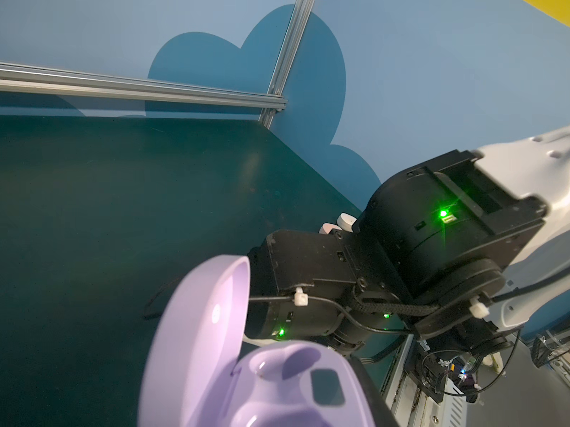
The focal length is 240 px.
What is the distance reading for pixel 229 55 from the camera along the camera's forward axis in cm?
67.4

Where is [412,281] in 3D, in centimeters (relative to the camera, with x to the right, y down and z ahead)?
(8.4, 4.2, 15.3)

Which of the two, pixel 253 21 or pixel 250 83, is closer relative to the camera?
pixel 253 21

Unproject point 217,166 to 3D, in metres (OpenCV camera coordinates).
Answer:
(-0.158, -0.099, 0.578)

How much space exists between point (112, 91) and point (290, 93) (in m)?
0.521

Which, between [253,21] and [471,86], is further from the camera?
[253,21]

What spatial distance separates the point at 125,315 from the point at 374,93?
72.5 centimetres

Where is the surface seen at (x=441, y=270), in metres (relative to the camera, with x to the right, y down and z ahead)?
(0.091, 0.031, 0.136)

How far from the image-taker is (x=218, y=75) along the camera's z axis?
68.1 cm

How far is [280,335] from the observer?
5.88 inches

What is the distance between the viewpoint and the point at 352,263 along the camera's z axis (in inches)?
6.33

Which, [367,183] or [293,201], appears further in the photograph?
[367,183]

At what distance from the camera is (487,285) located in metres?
0.127

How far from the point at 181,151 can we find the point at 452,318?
22.42 inches

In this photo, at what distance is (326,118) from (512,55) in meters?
0.424

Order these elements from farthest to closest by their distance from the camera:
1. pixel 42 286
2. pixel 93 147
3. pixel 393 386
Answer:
1. pixel 93 147
2. pixel 393 386
3. pixel 42 286

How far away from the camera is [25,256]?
0.283m

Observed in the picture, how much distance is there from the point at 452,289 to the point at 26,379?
1.177 feet

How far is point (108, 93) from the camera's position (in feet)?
1.541

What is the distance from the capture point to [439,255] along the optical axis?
138 millimetres

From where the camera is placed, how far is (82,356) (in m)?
0.237

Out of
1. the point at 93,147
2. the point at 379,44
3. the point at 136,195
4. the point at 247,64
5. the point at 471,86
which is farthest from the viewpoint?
the point at 247,64

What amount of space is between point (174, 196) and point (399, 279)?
1.351 feet
